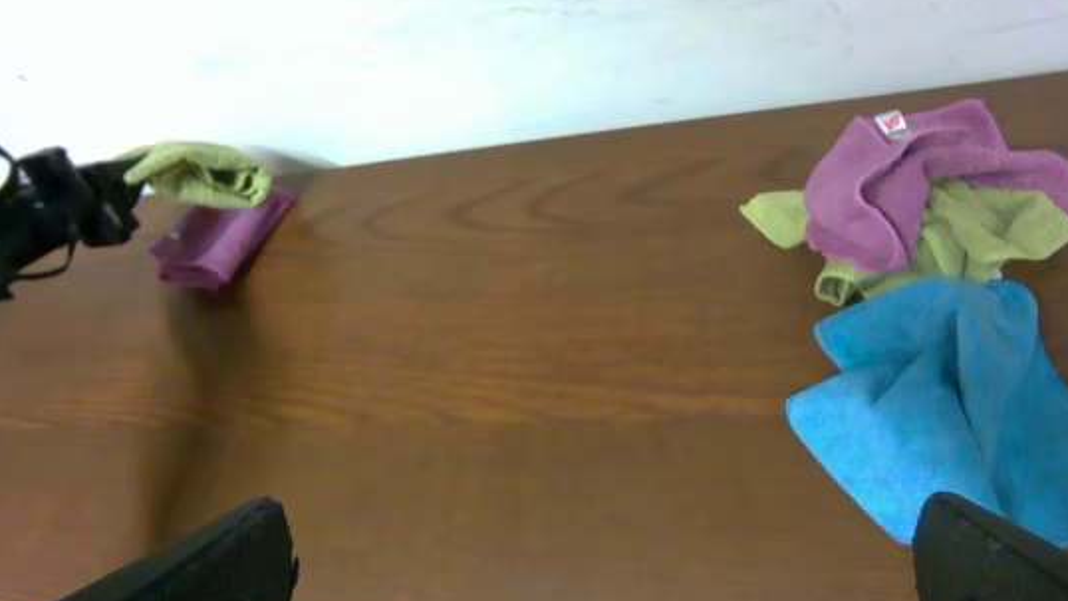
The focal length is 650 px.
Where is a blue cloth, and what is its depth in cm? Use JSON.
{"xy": [949, 413], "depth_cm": 40.4}
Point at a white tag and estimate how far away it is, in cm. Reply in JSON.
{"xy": [888, 121], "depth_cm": 49.8}
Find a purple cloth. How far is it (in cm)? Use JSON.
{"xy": [874, 173], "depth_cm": 46.8}
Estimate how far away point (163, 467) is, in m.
0.62
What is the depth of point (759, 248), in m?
0.58
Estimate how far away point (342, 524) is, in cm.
53.4
